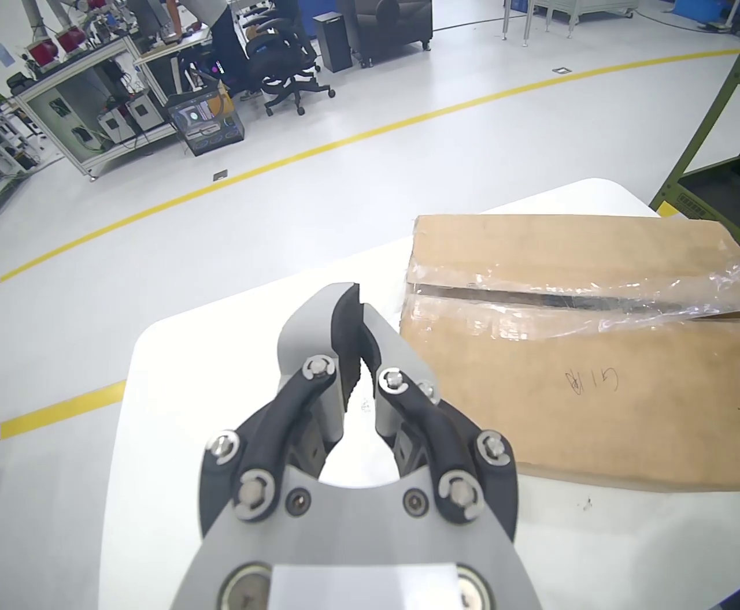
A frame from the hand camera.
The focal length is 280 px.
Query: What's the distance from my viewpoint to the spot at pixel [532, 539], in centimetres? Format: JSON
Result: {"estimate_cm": 27.3}
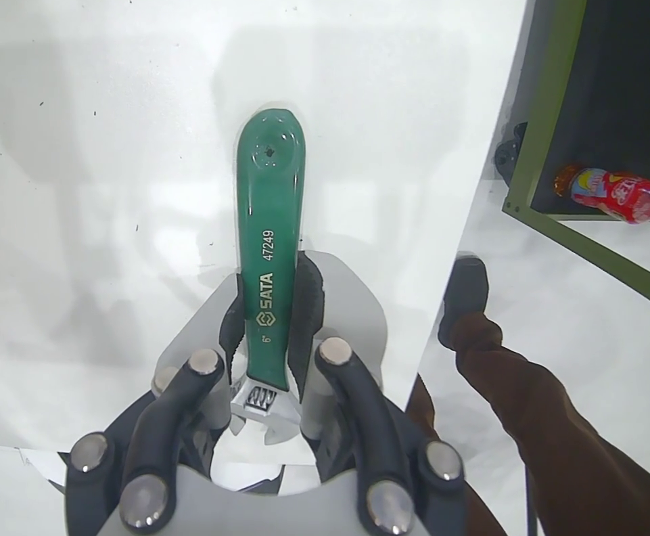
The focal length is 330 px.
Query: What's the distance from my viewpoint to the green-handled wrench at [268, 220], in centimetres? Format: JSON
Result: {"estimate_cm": 10.9}
